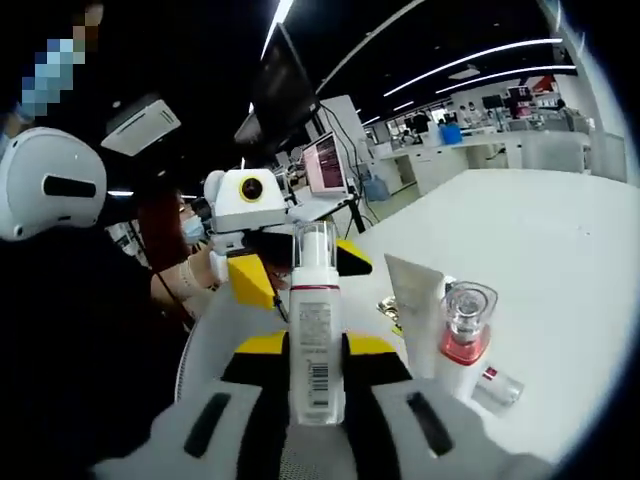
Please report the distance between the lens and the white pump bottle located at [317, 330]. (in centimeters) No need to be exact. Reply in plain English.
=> The white pump bottle located at [317, 330] sits 10 centimeters from the camera.
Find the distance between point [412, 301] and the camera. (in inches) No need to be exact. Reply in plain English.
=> Point [412, 301] lies at roughly 6 inches from the camera.
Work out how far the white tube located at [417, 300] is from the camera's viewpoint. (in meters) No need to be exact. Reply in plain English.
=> In camera coordinates, the white tube located at [417, 300] has a depth of 0.15 meters.
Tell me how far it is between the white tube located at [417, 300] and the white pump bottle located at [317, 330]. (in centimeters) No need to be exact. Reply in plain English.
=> A straight line from the white tube located at [417, 300] to the white pump bottle located at [317, 330] would be 9 centimeters long.
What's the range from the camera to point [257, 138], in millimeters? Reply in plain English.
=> The camera is separated from point [257, 138] by 1427 millimeters.
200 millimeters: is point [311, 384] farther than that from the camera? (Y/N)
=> N.
